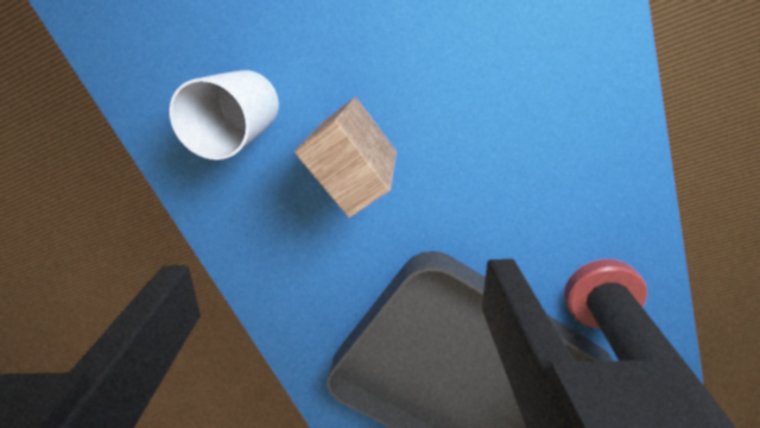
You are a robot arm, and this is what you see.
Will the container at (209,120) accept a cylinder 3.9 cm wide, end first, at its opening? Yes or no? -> yes
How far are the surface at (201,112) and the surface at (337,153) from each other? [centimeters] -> 16.9
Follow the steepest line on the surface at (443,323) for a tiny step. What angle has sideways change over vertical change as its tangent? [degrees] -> 90
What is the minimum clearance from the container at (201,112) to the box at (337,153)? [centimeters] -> 4.8
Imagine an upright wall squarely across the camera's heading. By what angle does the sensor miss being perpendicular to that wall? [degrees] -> 25
